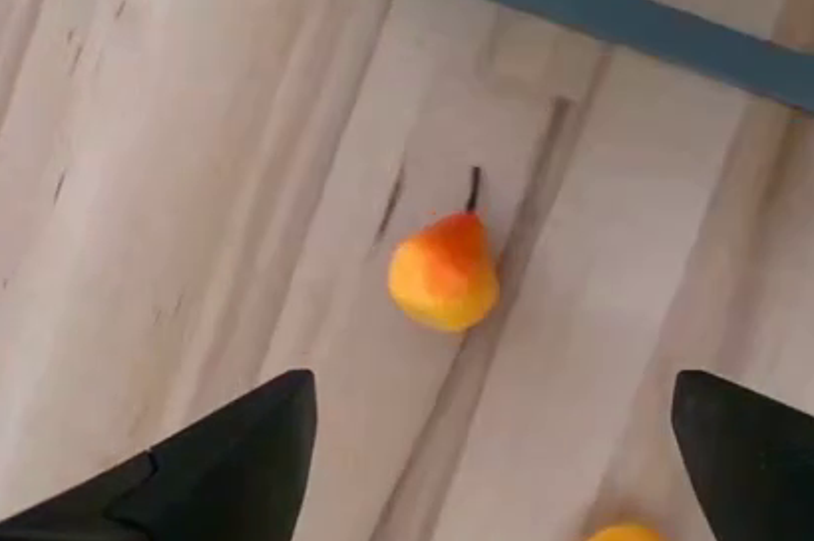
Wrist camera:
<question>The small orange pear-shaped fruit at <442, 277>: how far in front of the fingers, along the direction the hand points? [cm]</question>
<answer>about 7.3 cm</answer>
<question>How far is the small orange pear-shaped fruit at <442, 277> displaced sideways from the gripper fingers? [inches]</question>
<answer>left by 0.4 in</answer>
